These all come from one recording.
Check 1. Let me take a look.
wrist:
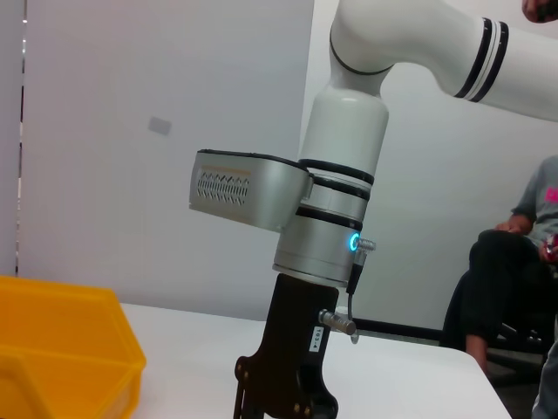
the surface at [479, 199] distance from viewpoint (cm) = 270.7
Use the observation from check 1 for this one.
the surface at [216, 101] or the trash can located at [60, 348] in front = trash can located at [60, 348]
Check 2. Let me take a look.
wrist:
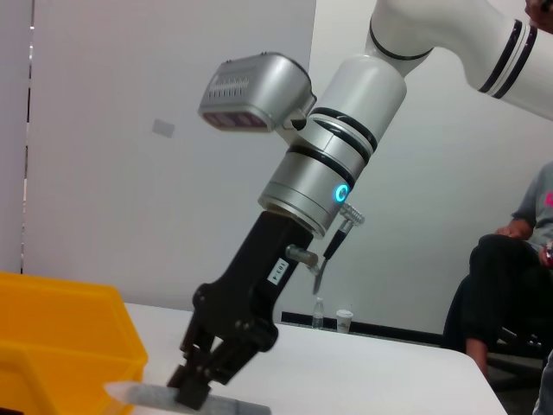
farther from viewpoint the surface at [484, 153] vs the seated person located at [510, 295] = surface at [484, 153]
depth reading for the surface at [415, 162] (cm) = 269.2
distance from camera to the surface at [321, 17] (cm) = 247.5
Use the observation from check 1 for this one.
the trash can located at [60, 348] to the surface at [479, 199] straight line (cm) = 256.8
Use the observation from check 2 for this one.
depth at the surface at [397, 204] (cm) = 274.4
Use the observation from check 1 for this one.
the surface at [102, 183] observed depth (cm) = 78.7
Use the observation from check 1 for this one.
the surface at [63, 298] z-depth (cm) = 45.5
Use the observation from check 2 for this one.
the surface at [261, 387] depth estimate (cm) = 56.4
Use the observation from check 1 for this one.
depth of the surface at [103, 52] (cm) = 75.5
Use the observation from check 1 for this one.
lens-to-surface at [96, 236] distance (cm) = 80.0
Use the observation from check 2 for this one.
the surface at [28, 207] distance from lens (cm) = 80.5
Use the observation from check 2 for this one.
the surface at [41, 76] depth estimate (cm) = 77.4
